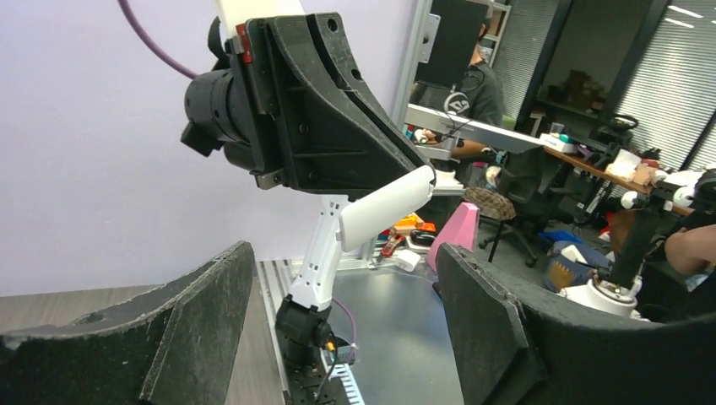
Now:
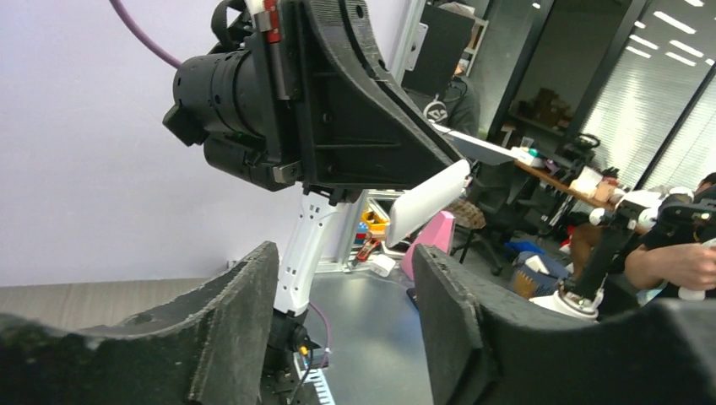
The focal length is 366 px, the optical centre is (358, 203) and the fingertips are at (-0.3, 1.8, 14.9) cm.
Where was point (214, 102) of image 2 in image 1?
[214, 117]
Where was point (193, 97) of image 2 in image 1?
[200, 114]
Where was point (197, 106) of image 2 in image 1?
[204, 122]
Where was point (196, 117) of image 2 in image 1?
[206, 131]
